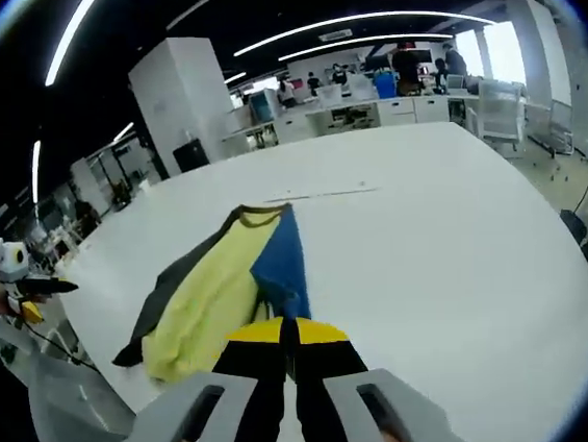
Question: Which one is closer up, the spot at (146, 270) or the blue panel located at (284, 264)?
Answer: blue panel located at (284, 264)

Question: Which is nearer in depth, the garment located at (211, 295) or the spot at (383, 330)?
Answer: spot at (383, 330)

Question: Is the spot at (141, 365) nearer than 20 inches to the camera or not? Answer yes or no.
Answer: yes

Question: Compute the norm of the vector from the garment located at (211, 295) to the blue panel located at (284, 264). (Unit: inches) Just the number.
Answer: 5.4

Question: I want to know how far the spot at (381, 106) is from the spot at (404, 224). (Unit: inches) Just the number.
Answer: 79.5

